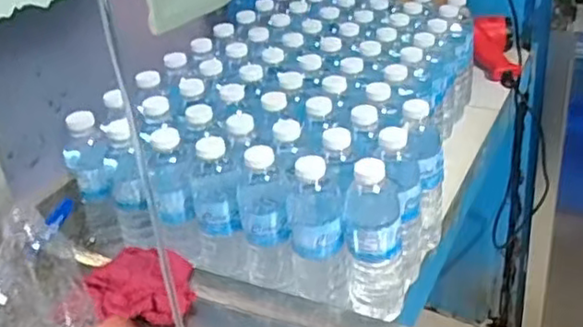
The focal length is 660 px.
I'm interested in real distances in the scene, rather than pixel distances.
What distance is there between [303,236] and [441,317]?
1.285 metres

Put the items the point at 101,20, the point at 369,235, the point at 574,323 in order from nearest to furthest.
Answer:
the point at 369,235 < the point at 101,20 < the point at 574,323

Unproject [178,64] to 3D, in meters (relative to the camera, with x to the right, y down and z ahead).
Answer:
(-0.161, -0.142, 0.963)

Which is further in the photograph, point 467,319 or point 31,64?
point 467,319

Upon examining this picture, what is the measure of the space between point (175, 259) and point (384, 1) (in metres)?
0.587

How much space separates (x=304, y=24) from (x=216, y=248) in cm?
43.1

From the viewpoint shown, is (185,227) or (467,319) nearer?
(185,227)

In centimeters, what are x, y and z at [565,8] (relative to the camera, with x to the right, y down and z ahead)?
(52.8, -29.9, 121.2)

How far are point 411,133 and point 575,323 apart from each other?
1191 millimetres

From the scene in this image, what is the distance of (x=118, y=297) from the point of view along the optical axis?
29.45 inches

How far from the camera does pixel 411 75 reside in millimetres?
922

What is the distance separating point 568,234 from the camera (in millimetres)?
2095

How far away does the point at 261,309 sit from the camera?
2.441ft

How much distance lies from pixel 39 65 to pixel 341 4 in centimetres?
53.1

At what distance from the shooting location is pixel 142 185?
81.2cm

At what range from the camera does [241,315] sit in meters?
0.740

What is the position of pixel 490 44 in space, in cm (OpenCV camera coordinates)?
(40.5, -24.3, 130.0)

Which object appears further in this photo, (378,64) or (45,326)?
(378,64)

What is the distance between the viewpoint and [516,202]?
5.136ft

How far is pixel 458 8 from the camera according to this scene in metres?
1.078

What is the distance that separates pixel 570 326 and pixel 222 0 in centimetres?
126.1

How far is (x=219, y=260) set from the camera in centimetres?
79.0

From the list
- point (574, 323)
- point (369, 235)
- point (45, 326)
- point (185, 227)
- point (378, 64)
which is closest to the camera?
point (45, 326)
